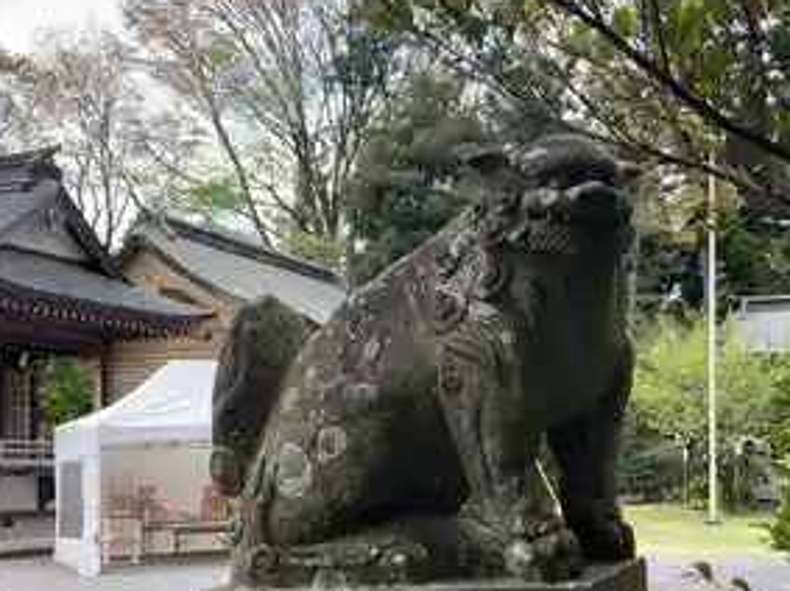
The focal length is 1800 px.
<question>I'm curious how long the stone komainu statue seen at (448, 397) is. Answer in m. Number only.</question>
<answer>1.22</answer>
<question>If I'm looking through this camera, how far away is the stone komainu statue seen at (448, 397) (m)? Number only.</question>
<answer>4.08</answer>
